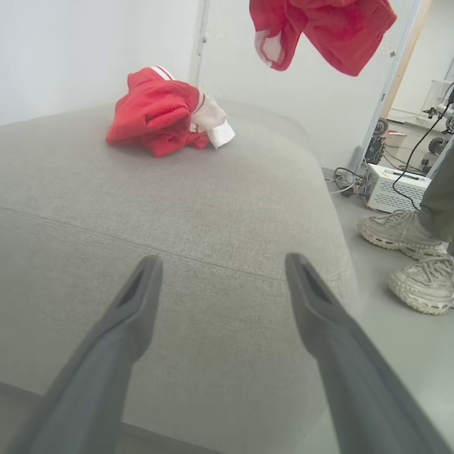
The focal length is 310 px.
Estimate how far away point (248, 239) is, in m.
0.292
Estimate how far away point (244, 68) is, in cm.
140.2
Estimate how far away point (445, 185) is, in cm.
91.7
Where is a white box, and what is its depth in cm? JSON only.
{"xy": [376, 190], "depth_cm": 138.7}
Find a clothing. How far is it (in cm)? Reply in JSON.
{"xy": [168, 117], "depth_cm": 33.3}
